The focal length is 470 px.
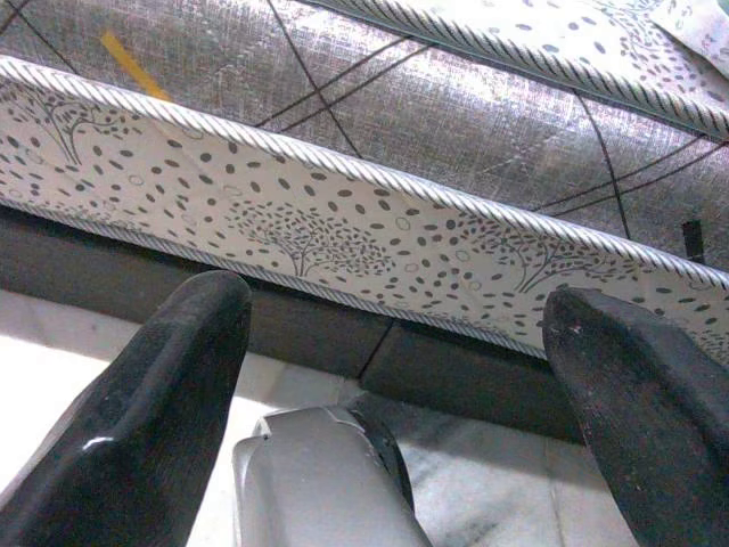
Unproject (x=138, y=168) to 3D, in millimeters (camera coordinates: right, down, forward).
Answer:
(-134, -63, 267)

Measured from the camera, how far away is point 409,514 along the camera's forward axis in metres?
0.172

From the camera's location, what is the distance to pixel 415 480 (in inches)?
20.48

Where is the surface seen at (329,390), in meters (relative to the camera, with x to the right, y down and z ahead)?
(-0.047, 0.133, 0.542)

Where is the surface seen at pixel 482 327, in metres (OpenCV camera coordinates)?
(0.084, 0.038, 0.345)

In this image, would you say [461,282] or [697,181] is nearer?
[697,181]

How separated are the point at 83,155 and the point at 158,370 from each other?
0.860 feet

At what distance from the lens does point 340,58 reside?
201mm

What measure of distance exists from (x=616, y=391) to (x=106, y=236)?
38.6 cm

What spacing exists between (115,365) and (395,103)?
0.579 ft

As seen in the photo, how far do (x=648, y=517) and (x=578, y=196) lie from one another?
183 mm

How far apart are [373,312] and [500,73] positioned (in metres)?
0.208

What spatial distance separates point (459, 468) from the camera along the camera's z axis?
0.536m

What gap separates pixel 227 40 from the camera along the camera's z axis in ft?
0.666

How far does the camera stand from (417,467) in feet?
1.727

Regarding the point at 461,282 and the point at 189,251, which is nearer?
the point at 461,282

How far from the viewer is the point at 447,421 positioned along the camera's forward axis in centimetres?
55.7

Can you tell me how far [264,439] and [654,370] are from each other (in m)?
0.187

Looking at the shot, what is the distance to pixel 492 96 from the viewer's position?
0.204 meters

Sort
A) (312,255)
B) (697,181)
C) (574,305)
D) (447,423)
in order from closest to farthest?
(574,305) → (697,181) → (312,255) → (447,423)

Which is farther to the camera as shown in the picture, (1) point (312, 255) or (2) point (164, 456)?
(1) point (312, 255)

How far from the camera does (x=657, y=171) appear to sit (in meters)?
0.213

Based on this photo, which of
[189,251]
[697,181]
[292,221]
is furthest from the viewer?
[189,251]
